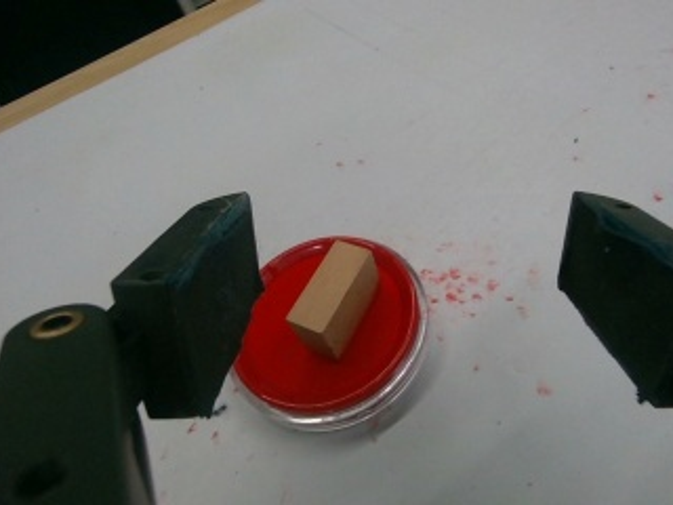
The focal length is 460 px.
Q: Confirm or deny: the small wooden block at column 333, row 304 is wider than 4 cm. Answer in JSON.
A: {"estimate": false}
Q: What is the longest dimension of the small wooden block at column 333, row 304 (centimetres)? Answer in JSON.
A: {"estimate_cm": 4.0}
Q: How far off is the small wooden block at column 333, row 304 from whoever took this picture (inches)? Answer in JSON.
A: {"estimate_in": 6.0}
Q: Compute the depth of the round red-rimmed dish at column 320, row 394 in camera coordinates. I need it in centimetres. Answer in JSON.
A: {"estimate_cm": 15.9}
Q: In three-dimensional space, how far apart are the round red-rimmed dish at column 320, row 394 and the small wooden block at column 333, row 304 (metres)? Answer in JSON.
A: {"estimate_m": 0.033}
